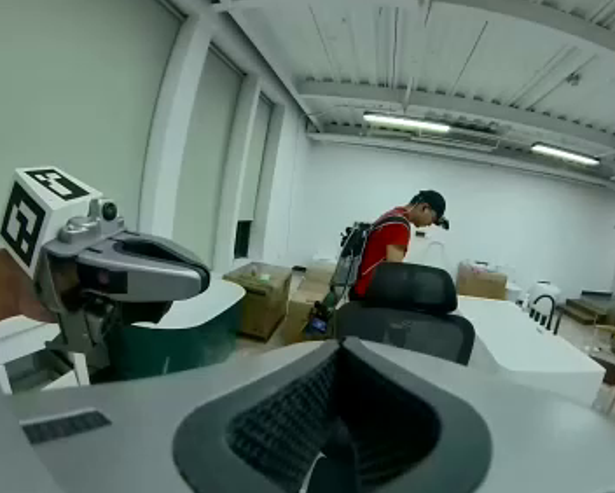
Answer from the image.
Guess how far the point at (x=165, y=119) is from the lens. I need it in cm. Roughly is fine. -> 169 cm
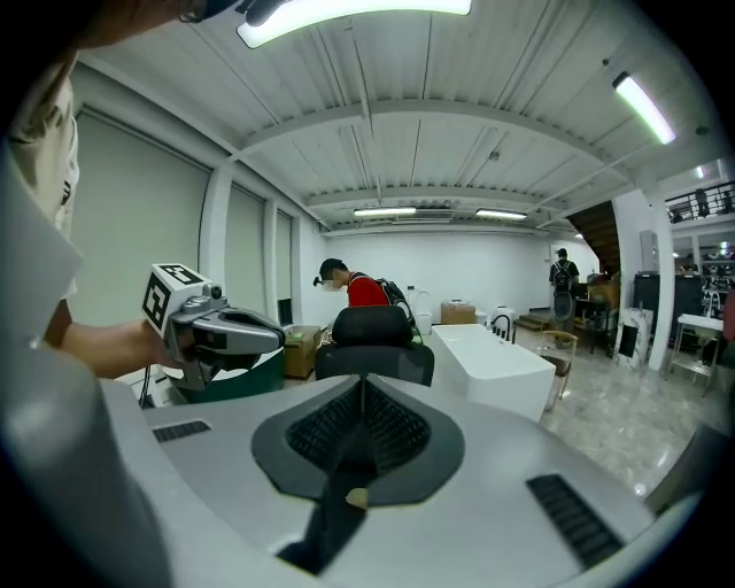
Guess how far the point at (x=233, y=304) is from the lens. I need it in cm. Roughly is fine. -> 188 cm
